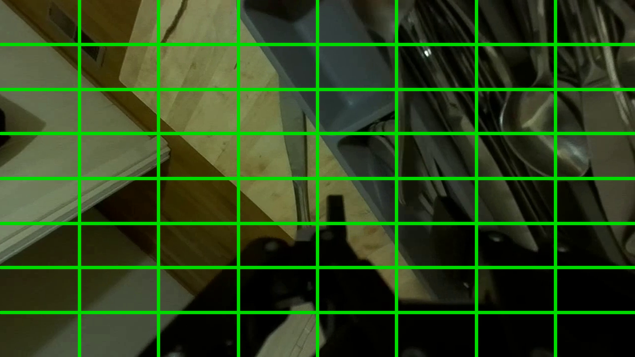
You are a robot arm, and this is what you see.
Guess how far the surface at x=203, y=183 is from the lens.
2.0 m, roughly.
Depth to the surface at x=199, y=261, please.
2.4 m.
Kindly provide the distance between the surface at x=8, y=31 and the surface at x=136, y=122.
It comes to 0.7 m.
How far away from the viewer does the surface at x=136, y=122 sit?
The surface at x=136, y=122 sits about 2.0 m away.
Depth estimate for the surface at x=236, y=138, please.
0.4 m or so.
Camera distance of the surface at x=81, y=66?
Roughly 1.9 m from the viewpoint.
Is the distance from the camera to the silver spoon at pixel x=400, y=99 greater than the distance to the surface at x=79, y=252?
No
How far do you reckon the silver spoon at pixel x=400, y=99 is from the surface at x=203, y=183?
Somewhere around 1.9 m.
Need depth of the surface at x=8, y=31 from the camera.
It's 1.8 m away.
